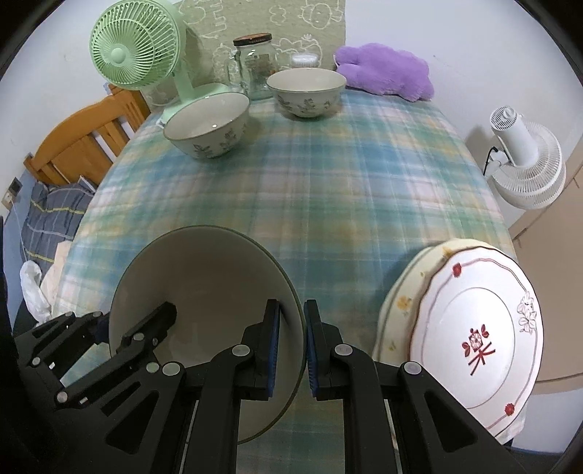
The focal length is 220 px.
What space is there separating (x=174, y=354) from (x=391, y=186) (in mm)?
281

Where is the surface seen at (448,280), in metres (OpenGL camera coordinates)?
(0.124, -0.024, -0.143)

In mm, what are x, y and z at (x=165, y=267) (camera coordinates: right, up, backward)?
(-83, -12, -134)

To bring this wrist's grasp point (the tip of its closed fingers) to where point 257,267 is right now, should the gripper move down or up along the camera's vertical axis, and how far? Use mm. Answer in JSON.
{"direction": "up", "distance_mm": 27}

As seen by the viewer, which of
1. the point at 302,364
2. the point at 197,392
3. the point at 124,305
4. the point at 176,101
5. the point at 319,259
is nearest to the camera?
the point at 197,392

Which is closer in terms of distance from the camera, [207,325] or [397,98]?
[207,325]

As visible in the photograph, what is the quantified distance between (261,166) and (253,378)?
0.258m

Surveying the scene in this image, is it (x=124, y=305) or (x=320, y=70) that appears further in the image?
(x=320, y=70)

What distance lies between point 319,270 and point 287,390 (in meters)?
0.128

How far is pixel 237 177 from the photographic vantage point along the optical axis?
0.271 m

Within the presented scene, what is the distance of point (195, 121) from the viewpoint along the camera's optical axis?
277 mm

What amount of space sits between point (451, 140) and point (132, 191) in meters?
0.552

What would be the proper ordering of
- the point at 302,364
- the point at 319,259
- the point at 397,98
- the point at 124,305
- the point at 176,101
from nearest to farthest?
the point at 302,364
the point at 124,305
the point at 319,259
the point at 397,98
the point at 176,101

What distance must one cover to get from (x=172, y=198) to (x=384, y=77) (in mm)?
449

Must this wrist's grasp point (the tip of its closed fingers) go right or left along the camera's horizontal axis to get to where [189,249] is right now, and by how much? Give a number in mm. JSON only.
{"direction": "left", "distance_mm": 64}

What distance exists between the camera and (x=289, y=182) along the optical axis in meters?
0.258

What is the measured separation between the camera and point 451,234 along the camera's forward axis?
0.210 m

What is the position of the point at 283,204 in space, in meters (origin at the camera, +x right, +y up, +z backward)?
(-0.007, 0.049, -0.244)

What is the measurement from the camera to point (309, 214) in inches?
9.27

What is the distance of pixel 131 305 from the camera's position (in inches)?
4.72

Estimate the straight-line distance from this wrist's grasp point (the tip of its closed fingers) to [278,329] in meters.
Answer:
0.033

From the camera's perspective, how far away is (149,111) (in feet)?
1.567

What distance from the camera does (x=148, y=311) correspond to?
0.426 ft

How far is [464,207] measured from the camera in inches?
8.89

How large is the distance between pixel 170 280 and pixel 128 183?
28.2 cm

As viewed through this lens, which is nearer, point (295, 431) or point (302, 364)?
point (302, 364)

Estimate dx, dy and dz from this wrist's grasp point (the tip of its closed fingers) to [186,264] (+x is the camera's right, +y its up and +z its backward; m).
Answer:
(-0.069, 0.027, -0.008)
